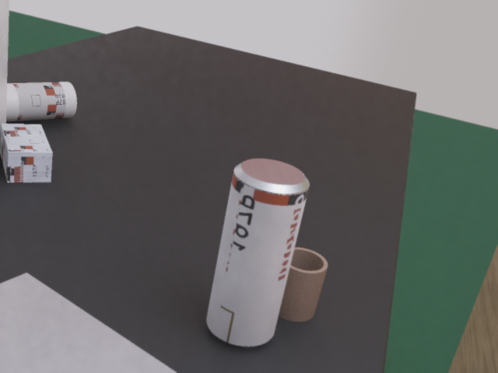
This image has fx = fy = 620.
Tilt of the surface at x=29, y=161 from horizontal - 90 degrees
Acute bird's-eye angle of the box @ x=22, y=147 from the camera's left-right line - 65 degrees
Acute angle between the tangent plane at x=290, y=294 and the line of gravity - 1 degree
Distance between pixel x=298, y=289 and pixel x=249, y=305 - 6.3 cm
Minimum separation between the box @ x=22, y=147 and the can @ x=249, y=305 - 26.1 cm
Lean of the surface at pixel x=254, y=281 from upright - 0 degrees
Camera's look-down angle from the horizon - 23 degrees
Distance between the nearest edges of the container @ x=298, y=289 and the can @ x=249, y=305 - 1.3 cm
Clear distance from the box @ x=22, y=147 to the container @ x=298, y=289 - 27.7 cm
